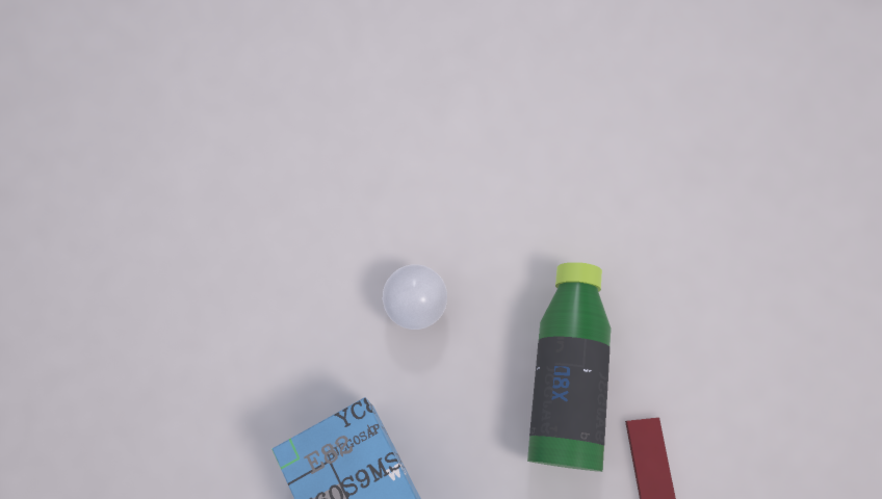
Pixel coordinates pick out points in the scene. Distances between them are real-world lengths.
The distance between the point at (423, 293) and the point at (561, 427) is 0.117 m.
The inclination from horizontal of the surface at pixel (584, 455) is 18 deg.
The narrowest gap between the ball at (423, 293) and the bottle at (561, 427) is 0.063 m.
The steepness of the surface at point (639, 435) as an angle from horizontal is 0 deg.
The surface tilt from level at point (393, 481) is 0 deg.
